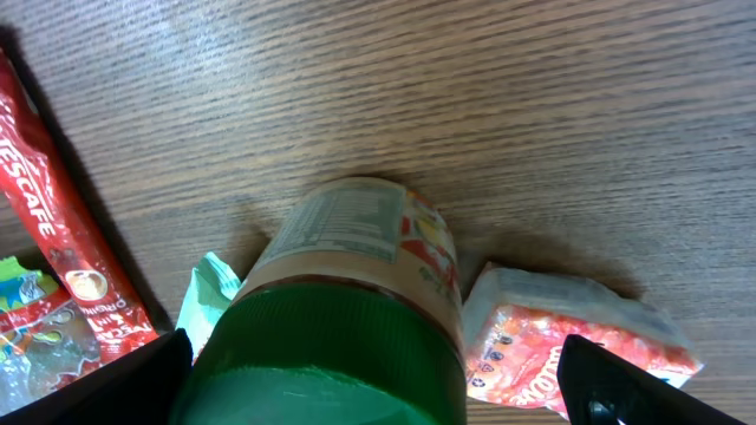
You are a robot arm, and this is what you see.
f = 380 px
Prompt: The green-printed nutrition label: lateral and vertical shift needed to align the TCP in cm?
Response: Left: 0.8 cm, up: 2.4 cm.

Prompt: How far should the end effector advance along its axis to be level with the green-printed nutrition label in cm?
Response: 2.6 cm.

